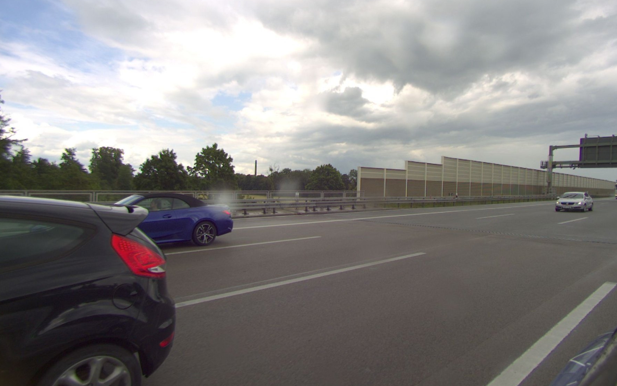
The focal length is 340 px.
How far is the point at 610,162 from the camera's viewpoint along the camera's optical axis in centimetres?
6250

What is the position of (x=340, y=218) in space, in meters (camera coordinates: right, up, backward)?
(1.57, -1.23, -17.09)

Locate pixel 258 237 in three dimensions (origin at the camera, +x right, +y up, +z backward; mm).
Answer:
(-1545, -1313, -10473)

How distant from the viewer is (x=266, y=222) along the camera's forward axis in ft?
49.5

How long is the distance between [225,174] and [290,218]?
37.0 m

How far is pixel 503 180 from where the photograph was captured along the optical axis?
56.6 m

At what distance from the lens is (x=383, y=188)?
35.2m

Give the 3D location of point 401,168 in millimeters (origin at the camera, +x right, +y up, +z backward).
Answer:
(10021, 2592, -37395)

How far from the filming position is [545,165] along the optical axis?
226ft

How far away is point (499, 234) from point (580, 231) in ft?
11.3

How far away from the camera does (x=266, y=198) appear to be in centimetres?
2070

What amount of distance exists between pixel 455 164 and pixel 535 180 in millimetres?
32698

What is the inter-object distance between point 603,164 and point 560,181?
624 inches

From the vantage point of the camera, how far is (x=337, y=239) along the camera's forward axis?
1022 centimetres

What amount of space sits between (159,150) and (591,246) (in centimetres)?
4546

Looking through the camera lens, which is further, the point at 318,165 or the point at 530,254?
the point at 318,165

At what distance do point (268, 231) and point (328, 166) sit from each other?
203 ft

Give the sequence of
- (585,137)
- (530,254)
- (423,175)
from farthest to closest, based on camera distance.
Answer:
(585,137) > (423,175) > (530,254)

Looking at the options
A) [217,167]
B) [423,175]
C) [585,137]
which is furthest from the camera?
[585,137]

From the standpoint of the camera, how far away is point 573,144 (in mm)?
65865

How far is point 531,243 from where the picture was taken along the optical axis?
961cm

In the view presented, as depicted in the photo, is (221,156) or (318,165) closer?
(221,156)

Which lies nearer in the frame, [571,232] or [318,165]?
[571,232]
